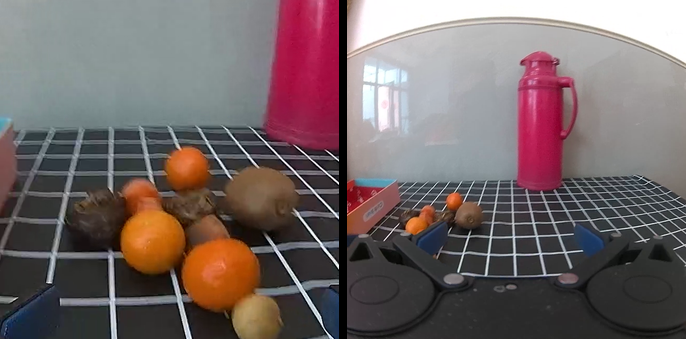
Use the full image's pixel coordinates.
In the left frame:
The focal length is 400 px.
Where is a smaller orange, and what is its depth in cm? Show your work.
Pixel: (186, 168)
Edge pixels: (165, 172), (208, 165)
Apparent span = √((208 - 165)² + (172 - 165)²) = 44 px
Real span ≈ 3.9 cm
Depth = focal length · real span / apparent span = 400 · 3.9 / 44 = 35.5 cm
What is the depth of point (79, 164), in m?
0.414
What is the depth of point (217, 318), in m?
0.222
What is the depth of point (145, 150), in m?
0.465
